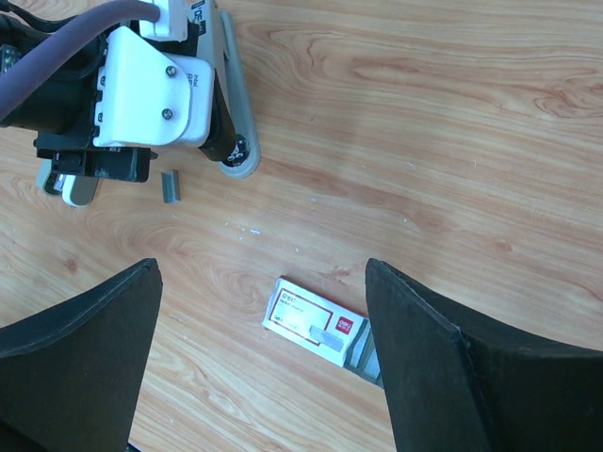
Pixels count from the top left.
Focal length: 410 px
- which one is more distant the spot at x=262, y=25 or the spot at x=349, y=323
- The spot at x=262, y=25.
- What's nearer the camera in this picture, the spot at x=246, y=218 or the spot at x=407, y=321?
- The spot at x=407, y=321.
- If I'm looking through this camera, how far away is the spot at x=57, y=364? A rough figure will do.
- Roughly 7 cm.
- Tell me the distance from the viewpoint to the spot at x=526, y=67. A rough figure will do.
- Roughly 28 cm.
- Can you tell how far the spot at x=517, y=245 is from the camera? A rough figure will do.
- Roughly 27 cm.
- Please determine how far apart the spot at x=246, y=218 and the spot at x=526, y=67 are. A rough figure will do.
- Roughly 22 cm.
